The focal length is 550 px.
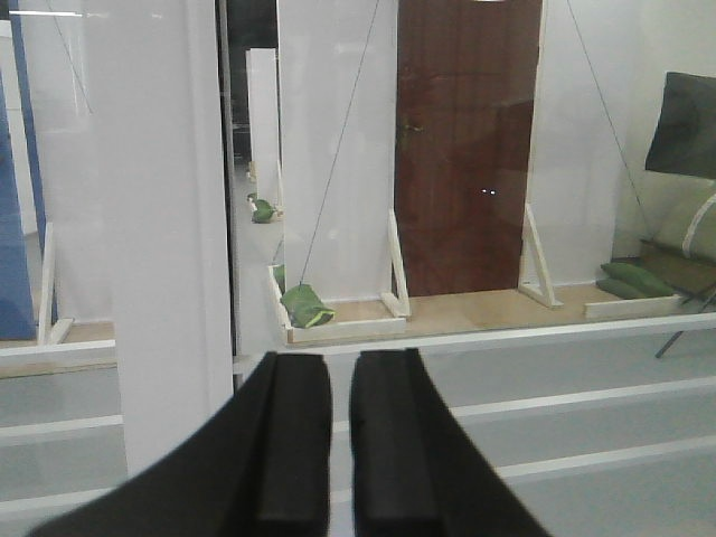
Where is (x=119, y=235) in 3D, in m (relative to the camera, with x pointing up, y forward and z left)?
(0.006, 0.368, 0.149)

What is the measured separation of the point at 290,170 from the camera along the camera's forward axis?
0.40 m

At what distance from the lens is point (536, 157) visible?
443 mm

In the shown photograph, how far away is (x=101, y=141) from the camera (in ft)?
1.16

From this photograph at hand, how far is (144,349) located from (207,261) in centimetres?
7.7

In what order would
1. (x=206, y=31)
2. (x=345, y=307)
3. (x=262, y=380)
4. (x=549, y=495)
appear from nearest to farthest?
(x=262, y=380)
(x=206, y=31)
(x=345, y=307)
(x=549, y=495)

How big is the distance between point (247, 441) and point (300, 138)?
0.34 meters

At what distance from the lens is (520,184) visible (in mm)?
443

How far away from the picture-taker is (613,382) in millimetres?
491

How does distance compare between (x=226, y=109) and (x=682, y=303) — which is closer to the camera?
(x=226, y=109)

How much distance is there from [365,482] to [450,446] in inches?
0.60

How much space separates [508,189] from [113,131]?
29.4cm

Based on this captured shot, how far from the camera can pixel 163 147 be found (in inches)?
14.13

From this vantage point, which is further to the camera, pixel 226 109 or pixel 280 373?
pixel 226 109

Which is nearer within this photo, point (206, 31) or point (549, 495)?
point (206, 31)

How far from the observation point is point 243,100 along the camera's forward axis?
0.38 m

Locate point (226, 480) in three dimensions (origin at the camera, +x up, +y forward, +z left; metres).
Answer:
(-0.030, 0.071, 0.015)

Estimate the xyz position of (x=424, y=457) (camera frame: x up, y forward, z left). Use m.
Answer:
(-0.031, 0.080, -0.012)

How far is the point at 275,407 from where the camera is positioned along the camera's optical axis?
0.307 feet

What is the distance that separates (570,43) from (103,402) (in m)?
0.45

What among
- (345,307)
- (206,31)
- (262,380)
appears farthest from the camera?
(345,307)

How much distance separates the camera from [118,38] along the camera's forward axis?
0.34 m

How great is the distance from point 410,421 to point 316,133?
0.33 meters
